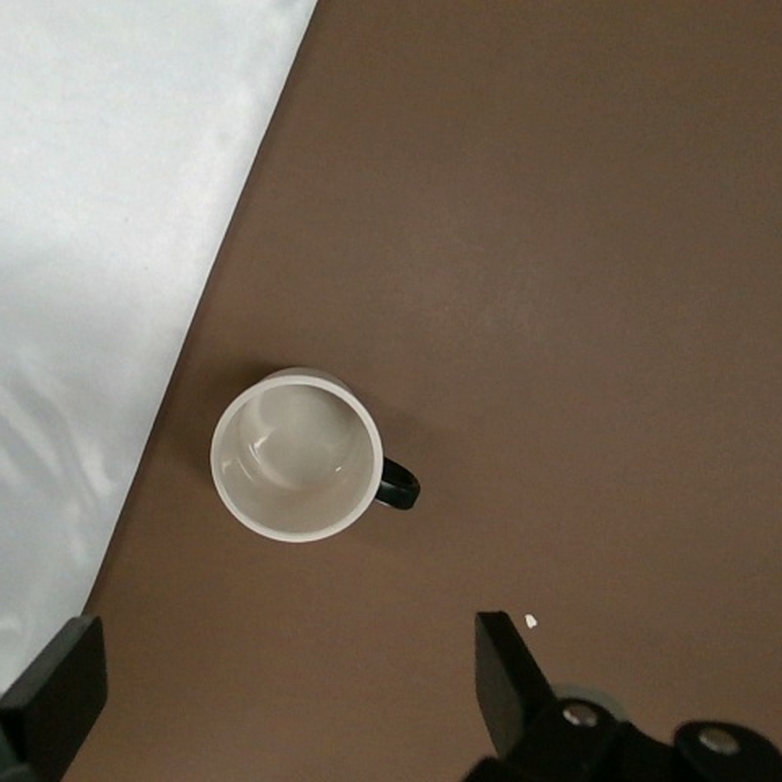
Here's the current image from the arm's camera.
From the fingertips, the distance to the mug comes to 271 millimetres.
